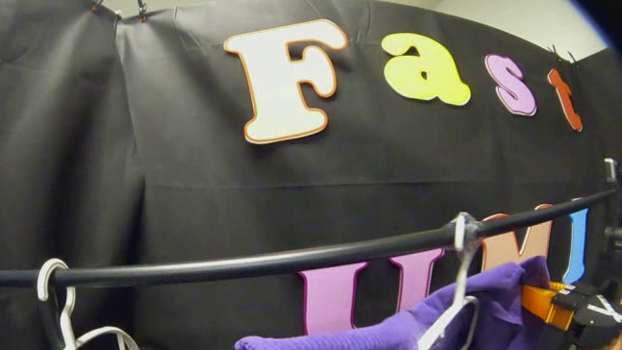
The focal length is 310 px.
d(point (94, 30), the rail seen at (259, 262))	26 inches
range to the rail seen at (259, 262)	8 inches
depth to point (268, 285)	21 inches
